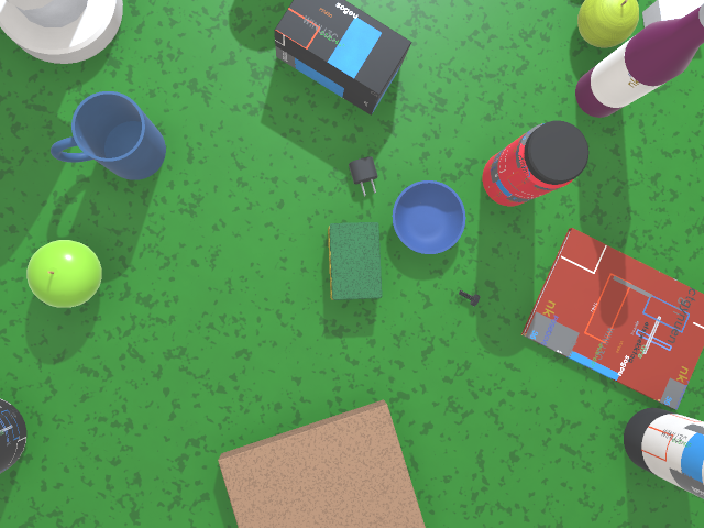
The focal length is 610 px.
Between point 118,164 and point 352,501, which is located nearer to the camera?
point 118,164

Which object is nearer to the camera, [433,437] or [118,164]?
[118,164]

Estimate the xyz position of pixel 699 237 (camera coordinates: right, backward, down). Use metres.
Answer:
(0.435, -0.768, -0.034)

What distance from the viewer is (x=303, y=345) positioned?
0.716 meters

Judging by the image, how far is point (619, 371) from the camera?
739 mm

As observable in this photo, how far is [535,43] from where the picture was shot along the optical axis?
2.499 ft

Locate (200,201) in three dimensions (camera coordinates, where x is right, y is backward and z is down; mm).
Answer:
(-176, -714, -72)

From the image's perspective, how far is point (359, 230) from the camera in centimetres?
69.2

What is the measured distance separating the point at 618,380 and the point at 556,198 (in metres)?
0.232

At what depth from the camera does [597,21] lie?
0.715 m

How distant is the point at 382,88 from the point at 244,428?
0.413 m

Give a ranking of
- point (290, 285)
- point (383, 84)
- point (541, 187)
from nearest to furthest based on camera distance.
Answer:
1. point (541, 187)
2. point (383, 84)
3. point (290, 285)

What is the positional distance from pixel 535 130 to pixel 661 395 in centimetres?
37.6

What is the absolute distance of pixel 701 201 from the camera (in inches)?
30.34

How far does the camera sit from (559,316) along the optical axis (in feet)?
2.415

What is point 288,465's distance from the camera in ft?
2.219

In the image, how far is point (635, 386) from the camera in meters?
0.740

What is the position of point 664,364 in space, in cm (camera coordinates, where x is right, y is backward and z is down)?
(38.0, -74.5, 12.2)

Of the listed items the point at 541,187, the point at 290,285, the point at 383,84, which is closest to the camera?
the point at 541,187

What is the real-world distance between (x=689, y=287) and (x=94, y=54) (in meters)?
0.762

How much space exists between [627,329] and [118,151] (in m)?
0.639

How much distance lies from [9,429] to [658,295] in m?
0.753
